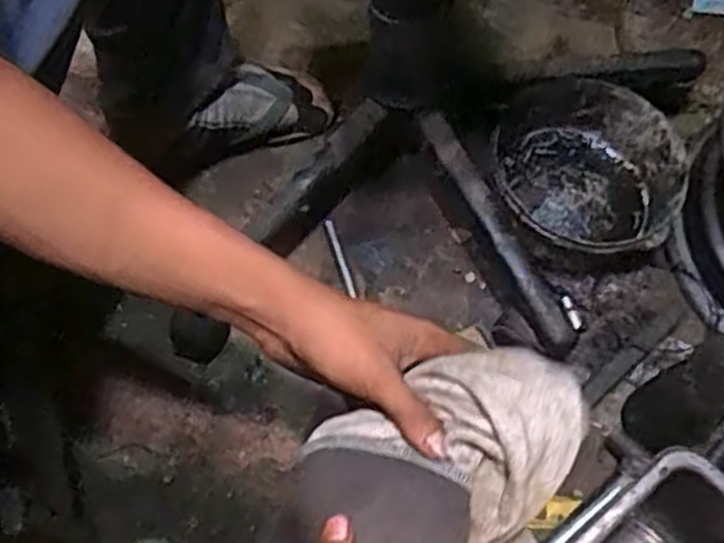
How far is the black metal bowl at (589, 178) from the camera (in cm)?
81.7
